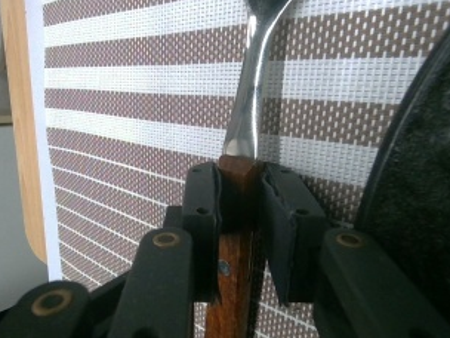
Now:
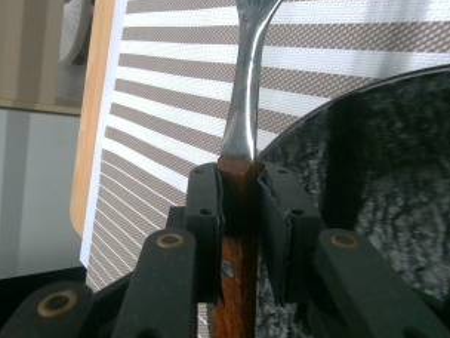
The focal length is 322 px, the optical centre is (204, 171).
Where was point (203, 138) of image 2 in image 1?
[232, 41]
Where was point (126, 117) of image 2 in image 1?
[72, 65]
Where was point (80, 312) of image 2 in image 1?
on the gripper
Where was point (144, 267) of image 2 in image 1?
on the gripper
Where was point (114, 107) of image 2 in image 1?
[50, 56]
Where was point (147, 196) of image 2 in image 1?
[136, 184]
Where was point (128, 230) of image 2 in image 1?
[114, 247]
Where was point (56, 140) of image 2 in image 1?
[4, 155]
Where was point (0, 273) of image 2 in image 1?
out of view
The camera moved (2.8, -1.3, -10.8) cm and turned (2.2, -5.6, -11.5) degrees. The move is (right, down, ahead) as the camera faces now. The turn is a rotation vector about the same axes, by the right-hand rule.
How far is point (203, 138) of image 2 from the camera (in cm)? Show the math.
Same point in image 1: (232, 41)
Lens distortion: small
Corrected for the turn = (232, 41) rotated by (-2.2, 5.6, 11.5) degrees = (288, 64)
Parallax in x = 288 - 203 = 85 px
Pixels from centre = 288 - 204 = 84 px
Depth = (focal length * move right - pixels from centre * move ahead) / parallax = (322 * 2.8 - 84 * (-10.8)) / 85 = (901.6 - (-907.2)) / 85 = 1808.8 / 85 = 21.3 cm
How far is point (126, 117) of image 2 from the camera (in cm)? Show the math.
Same point in image 1: (72, 65)
Lens distortion: small
Corrected for the turn = (72, 65) rotated by (-2.2, 5.6, 11.5) degrees = (130, 62)
Parallax in y = 62 - 117 = -55 px
Pixels from centre = 62 - 171 = -109 px
Depth = (focal length * move down - pixels from centre * move ahead) / parallax = (322 * (-1.3) - (-109) * (-10.8)) / (-55) = (-418.6 - 1177.2) / (-55) = -1595.8 / (-55) = 29.0 cm
